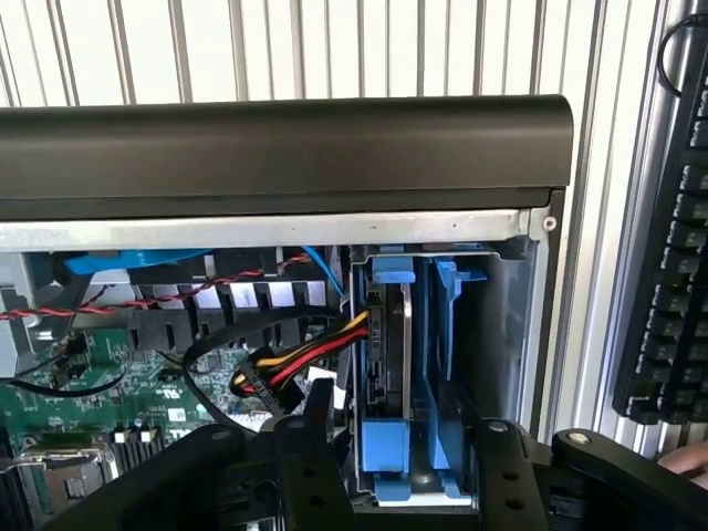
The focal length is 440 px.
What's the straight distance from the keyboard @ (664, 276) over to the point @ (386, 344) (metres)? Format: JSON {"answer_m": 0.252}
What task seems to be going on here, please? It looks like a gripper is being used to work on the parts inside an open desktop computer.
Depth to the spot at (391, 169), please. I need it in metres. Format: JSON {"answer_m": 0.146}
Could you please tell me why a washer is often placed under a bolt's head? A washer spreads the bolt's clamping force over a wider area and helps protect the surface.
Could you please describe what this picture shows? An open computer case with a green circuit board, coloured cables and blue plastic drive holders lies on a ridged metal surface, with a black gripper in front and a keyboard to the right.
